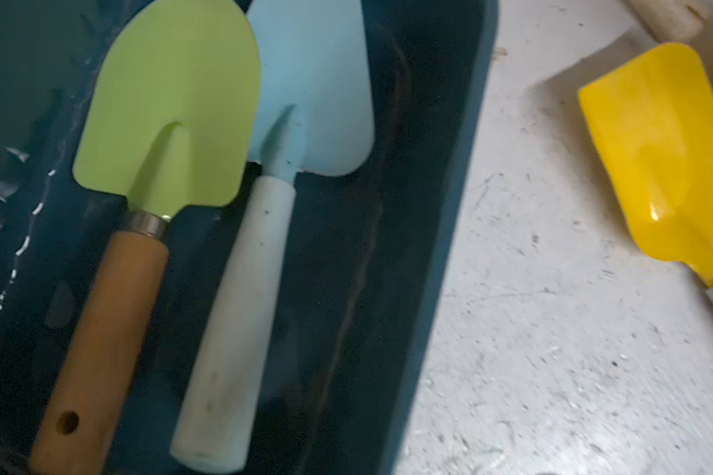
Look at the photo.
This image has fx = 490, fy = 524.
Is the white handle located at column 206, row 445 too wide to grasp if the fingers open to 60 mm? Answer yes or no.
no
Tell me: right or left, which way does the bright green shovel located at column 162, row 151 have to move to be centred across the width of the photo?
right
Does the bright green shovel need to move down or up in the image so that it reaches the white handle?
down
